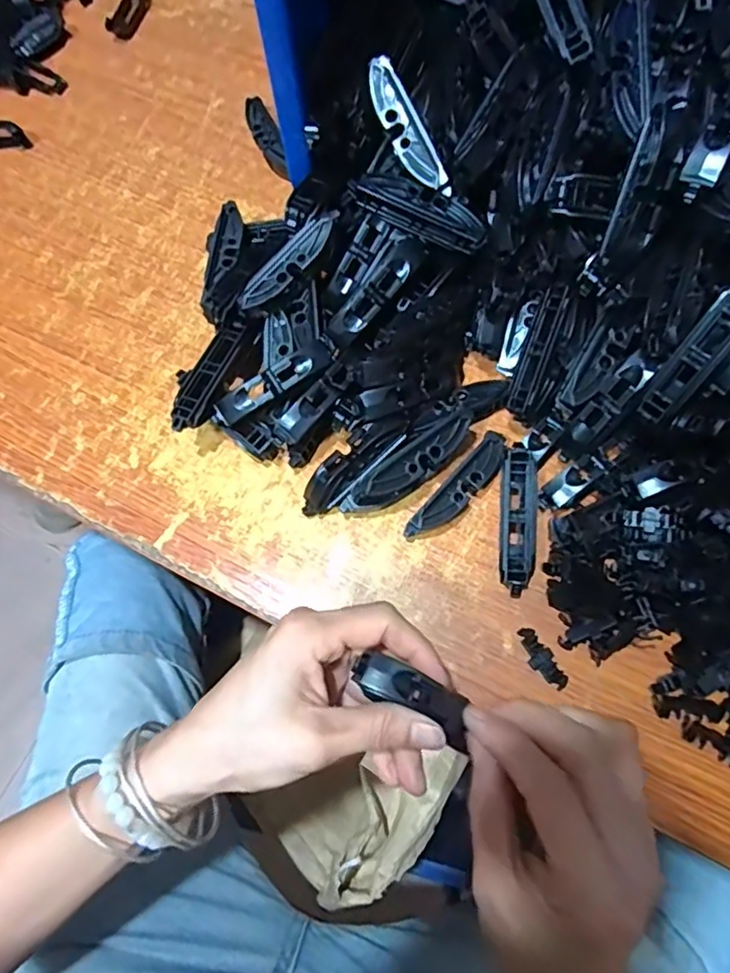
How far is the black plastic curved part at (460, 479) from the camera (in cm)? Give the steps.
Endpoints: (502, 436), (411, 539)
True span ≈ 8.1 cm
Apparent span = sqrt((502 - 411)^2 + (539 - 436)^2) = 137 px
Focal length ≈ 590 px
Distance = focal length * true span / apparent span = 590 * 8.1 / 137 = 34.9 cm
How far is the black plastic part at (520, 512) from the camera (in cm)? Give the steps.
Endpoints: (519, 445), (515, 598)
True span ≈ 8.7 cm
Apparent span = sqrt((519 - 515)^2 + (598 - 445)^2) = 153 px
Distance = focal length * true span / apparent span = 590 * 8.7 / 153 = 33.5 cm
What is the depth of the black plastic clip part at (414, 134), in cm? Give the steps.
Endpoints: (380, 56), (446, 196)
True span ≈ 8.5 cm
Apparent span = sqrt((446 - 380)^2 + (196 - 56)^2) = 155 px
Distance = focal length * true span / apparent span = 590 * 8.5 / 155 = 32.4 cm
